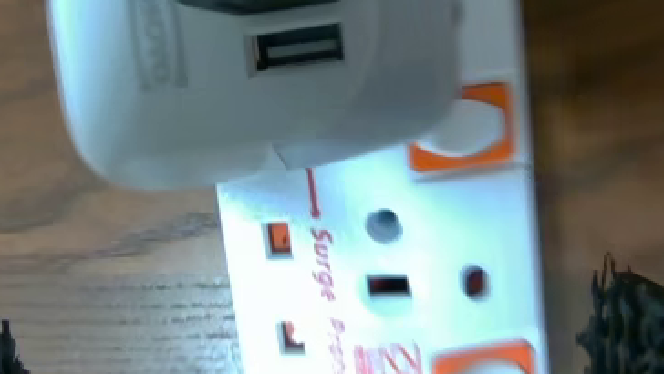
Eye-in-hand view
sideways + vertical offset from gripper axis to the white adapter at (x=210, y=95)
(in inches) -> 0.4 inches left, then 1.4 inches up
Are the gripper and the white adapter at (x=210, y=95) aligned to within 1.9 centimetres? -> No
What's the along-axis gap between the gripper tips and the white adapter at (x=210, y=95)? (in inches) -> 0.6 inches
